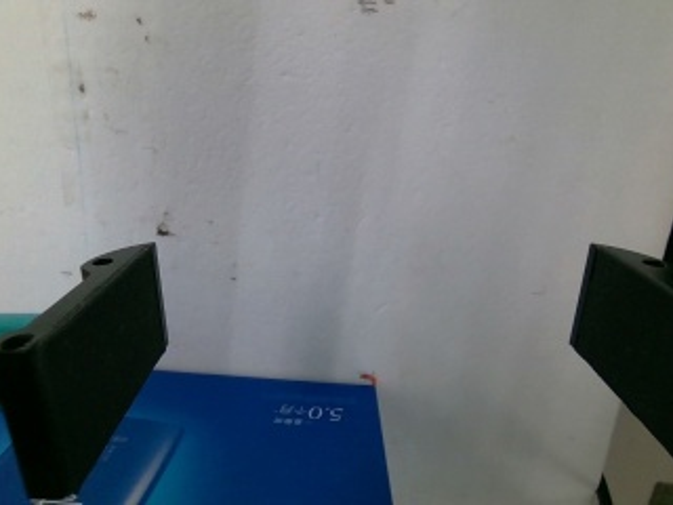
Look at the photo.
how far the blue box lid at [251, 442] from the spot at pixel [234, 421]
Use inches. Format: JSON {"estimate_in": 0.7}
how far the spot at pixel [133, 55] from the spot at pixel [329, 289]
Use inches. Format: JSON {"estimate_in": 5.7}
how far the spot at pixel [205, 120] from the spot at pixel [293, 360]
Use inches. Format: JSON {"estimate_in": 5.2}
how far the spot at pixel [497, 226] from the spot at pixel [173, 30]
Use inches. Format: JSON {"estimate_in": 7.1}
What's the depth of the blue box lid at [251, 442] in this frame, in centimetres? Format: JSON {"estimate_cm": 19.9}
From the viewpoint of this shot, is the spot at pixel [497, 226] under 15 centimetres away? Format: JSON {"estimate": false}
